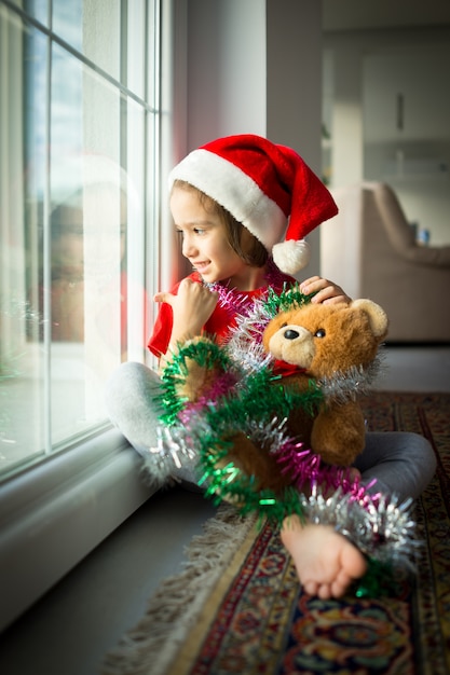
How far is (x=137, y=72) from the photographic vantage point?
1.18 metres

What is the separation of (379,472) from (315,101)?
3.34 feet

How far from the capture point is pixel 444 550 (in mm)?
898

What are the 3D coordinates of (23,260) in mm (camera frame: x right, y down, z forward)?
(-242, -92, 812)

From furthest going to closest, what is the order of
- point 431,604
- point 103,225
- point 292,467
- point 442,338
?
point 442,338
point 103,225
point 292,467
point 431,604

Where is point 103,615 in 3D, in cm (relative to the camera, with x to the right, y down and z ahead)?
(-13, 30, 72)

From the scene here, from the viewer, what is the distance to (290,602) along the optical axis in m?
0.73

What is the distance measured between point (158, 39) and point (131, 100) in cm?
17

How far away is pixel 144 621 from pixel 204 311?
0.43 metres

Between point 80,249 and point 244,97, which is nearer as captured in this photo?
point 80,249

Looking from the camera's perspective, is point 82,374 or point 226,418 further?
point 82,374

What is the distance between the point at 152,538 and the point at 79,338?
305 millimetres

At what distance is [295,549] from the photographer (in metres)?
0.78

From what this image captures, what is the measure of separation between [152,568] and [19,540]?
19cm

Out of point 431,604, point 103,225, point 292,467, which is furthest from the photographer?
point 103,225

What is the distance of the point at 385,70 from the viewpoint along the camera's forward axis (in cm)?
587

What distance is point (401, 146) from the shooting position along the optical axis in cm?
636

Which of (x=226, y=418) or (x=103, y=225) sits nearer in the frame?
(x=226, y=418)

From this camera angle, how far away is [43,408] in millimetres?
880

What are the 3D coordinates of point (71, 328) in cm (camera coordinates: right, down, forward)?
(-22, -1, 96)

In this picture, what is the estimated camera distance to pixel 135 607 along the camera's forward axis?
2.41 feet

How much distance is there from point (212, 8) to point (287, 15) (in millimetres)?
239

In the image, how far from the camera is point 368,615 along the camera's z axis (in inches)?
27.7
